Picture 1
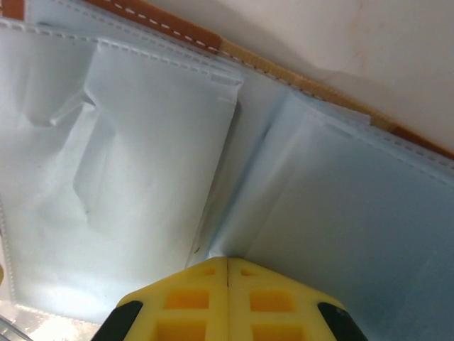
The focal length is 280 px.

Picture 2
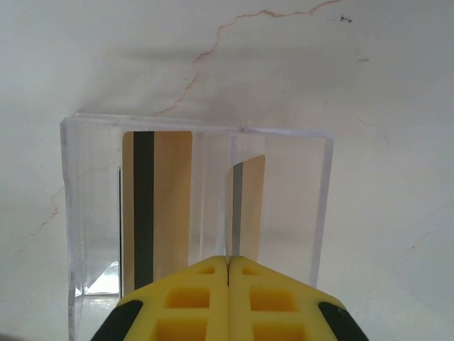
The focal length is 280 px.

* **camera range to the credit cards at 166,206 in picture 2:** 11.6 centimeters.
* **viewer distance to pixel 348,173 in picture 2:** 16.2 centimeters.
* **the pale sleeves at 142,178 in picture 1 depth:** 7.9 centimeters.
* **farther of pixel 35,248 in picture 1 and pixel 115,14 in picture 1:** Pixel 35,248 in picture 1.
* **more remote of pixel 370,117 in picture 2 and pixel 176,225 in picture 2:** Pixel 370,117 in picture 2.
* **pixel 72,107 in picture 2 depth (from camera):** 14.8 centimeters.
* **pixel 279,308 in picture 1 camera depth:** 7.0 centimeters.
